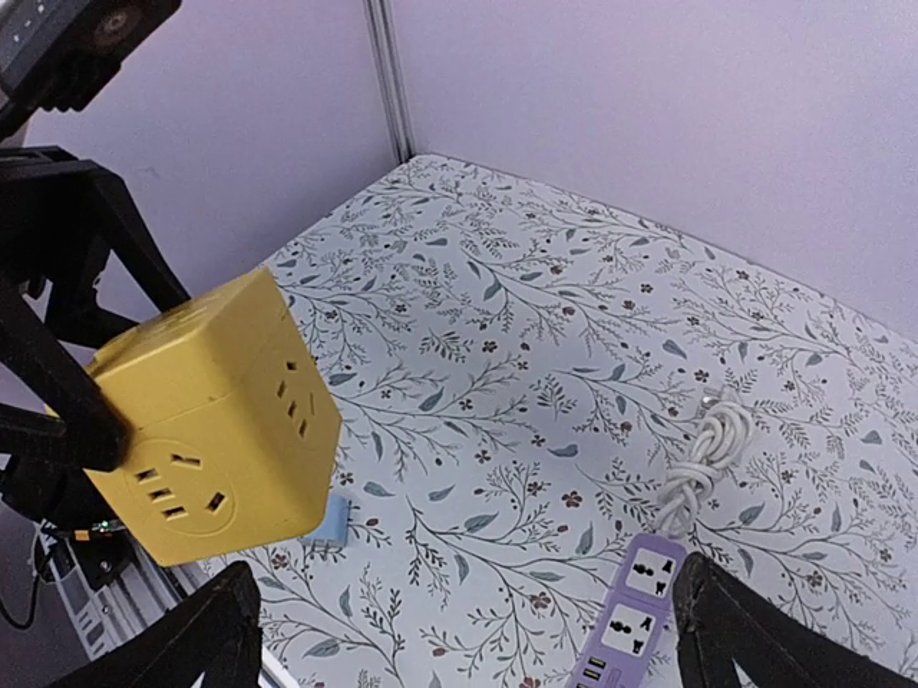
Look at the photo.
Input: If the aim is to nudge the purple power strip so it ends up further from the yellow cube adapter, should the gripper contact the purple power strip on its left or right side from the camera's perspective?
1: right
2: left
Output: 2
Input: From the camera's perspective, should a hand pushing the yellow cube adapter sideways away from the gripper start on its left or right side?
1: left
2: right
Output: 2
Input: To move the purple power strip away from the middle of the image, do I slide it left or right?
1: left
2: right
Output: 2
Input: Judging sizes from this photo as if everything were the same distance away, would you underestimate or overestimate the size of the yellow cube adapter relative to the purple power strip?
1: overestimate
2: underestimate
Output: 1
